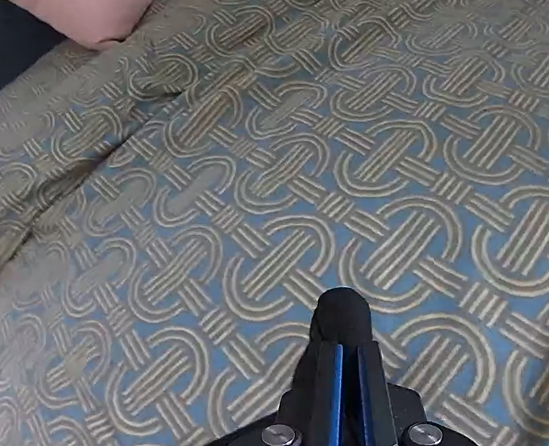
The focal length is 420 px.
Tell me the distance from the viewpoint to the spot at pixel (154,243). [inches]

13.0 inches or so.

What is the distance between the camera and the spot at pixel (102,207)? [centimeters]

It's roughly 38.5 centimeters from the lens.

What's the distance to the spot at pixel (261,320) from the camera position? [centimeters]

About 25.4 centimeters.

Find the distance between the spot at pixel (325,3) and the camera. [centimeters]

Depth: 48.7 centimeters.

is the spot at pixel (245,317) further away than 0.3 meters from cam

no

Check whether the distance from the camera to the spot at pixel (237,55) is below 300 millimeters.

no

